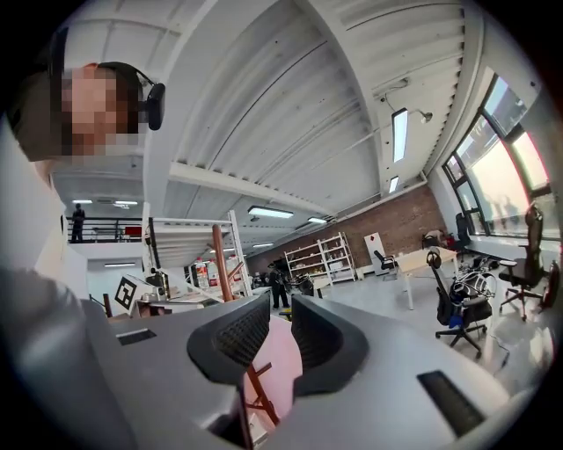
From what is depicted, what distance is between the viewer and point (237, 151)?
144.9 centimetres

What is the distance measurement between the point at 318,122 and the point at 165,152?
1636mm

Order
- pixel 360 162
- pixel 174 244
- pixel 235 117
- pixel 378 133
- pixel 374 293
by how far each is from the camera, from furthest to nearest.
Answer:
pixel 374 293
pixel 360 162
pixel 378 133
pixel 235 117
pixel 174 244

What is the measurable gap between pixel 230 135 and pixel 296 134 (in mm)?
774

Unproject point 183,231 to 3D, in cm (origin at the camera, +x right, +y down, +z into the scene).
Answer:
(-60.7, 1.6, 71.7)

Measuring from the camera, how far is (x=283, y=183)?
2.414 m

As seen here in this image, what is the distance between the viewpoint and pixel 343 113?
1.199 metres

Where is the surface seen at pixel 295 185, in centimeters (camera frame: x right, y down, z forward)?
(27.1, -86.9, 260.9)

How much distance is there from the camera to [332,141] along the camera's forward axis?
1.631 metres

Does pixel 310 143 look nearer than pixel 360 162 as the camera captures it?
Yes

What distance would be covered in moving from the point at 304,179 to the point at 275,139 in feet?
3.864

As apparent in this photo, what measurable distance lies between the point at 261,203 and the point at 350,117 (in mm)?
2291

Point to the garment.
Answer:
[280,368]

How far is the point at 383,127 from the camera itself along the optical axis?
3.910ft

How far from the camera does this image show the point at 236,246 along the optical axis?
3.018ft

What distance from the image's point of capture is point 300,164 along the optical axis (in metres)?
2.019

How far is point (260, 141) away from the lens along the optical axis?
1405 mm

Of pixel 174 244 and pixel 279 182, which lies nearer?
pixel 174 244
